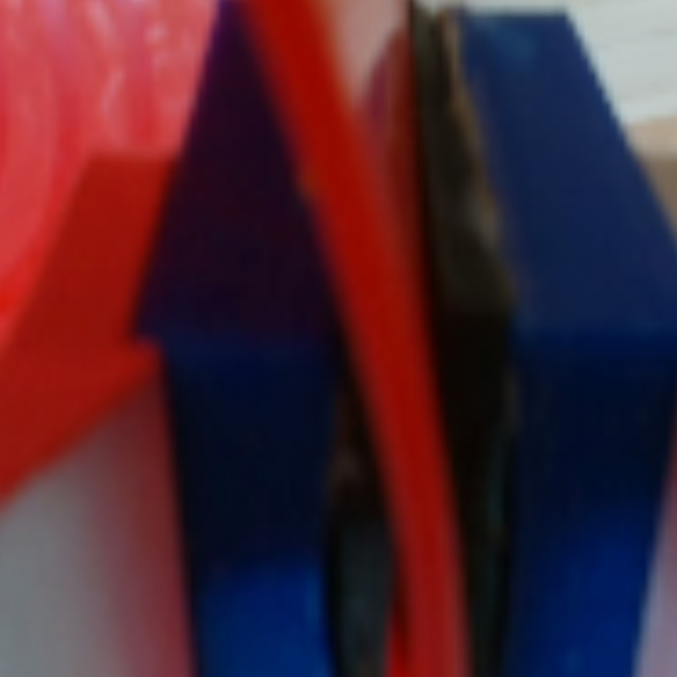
What distance is the surface at (x=651, y=54) from the camera at? Give it in inches. Just the number. -> 13.4
Quick sanity check: the surface at (x=658, y=112) more than 20 inches out from the camera? -> No
depth from camera for the surface at (x=644, y=112)
Give it in inches. Just the number. -> 13.7
If I drew a straight line from the surface at (x=644, y=112) to the surface at (x=658, y=10), how long would it be? Give it in inches. Just the number. -> 1.1
Length of the straight line joining the surface at (x=658, y=112) and the surface at (x=651, y=54)? Give it in inches. Just the number. -> 0.7
In this picture, how far from the camera is the surface at (x=658, y=10)? Give it in inches. Just the number. -> 13.1
